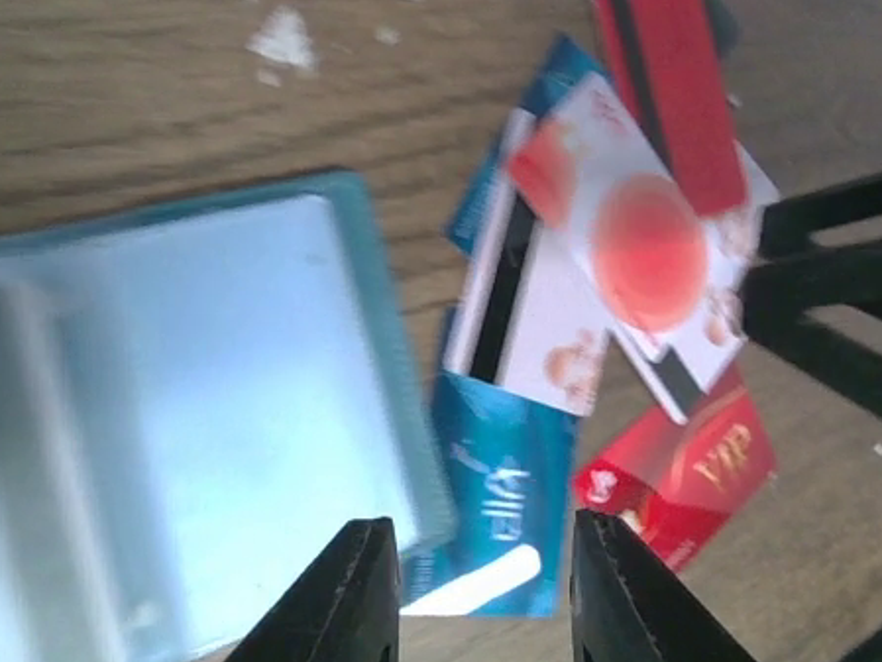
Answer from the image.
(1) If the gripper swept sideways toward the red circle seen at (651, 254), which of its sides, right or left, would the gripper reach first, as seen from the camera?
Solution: Left.
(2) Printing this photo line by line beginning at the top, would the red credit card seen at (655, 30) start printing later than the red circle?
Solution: No.
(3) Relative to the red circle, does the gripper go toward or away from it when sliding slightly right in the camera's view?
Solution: Toward.
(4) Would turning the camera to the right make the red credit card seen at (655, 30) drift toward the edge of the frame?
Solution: No.
